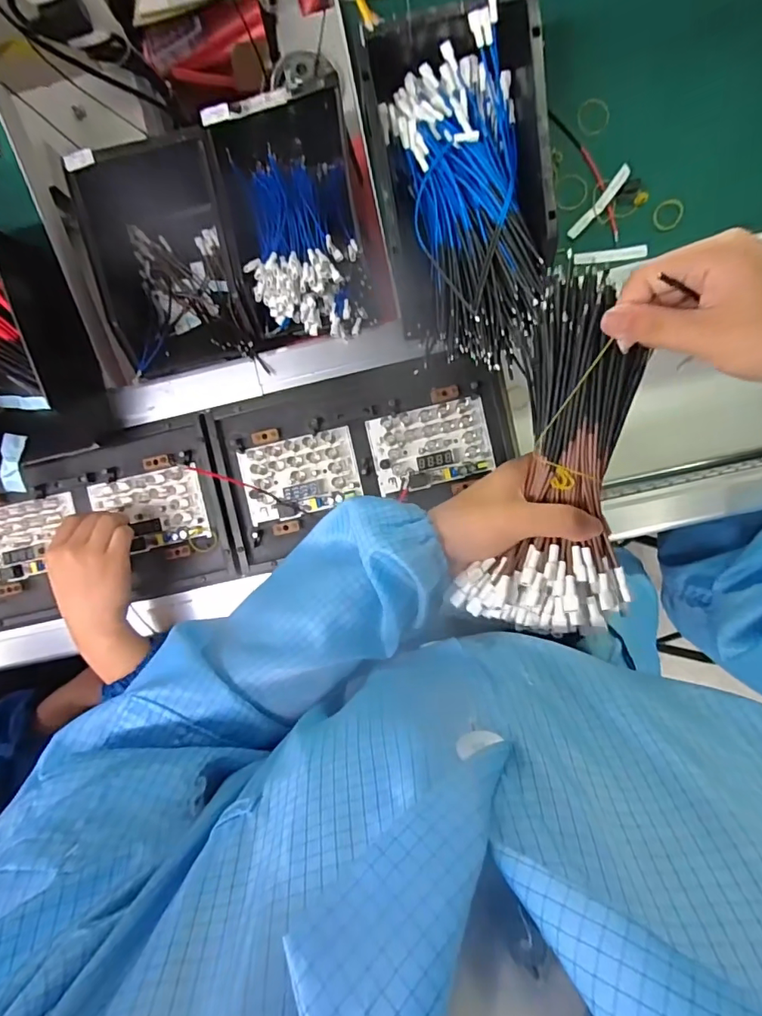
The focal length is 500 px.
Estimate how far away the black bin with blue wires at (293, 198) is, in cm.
58.0
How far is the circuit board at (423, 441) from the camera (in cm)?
57.5
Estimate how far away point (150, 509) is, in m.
0.59
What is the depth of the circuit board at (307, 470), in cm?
58.4
